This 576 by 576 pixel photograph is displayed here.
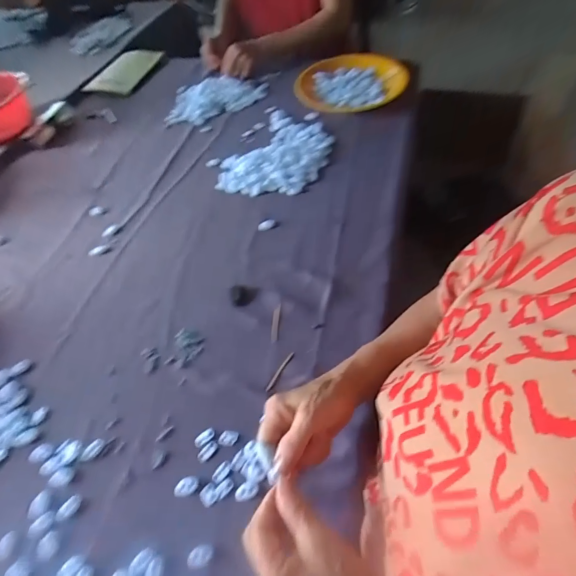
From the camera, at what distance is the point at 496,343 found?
0.750ft

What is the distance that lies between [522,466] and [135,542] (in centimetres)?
38.9

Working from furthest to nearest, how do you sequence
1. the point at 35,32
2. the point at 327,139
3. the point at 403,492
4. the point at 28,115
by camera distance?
the point at 35,32
the point at 28,115
the point at 327,139
the point at 403,492

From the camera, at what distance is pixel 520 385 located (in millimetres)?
198

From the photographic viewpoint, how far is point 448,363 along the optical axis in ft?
0.879

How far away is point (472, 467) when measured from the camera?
21.7 centimetres

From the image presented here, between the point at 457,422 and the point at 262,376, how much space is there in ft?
0.924

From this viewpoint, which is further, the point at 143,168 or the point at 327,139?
the point at 143,168

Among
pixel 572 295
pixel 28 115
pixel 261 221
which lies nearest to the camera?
pixel 572 295

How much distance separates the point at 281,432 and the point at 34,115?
3.385 ft

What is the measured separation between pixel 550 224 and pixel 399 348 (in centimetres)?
20.4

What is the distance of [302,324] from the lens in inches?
20.29

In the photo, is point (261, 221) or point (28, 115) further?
point (28, 115)

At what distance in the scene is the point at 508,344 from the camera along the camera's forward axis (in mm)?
221

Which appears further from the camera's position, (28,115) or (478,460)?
(28,115)

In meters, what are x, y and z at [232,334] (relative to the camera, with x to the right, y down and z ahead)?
(-0.078, 0.066, 0.515)

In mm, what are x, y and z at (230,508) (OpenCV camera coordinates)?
(-63, 239, 395)

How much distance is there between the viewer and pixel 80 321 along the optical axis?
565 mm

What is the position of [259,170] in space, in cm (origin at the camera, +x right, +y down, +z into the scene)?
(-5.5, -22.6, 69.6)

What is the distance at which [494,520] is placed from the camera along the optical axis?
0.196 m

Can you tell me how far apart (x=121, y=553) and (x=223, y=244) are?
43.9 cm

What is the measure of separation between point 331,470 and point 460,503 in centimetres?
20.8

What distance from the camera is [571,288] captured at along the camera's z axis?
0.209m
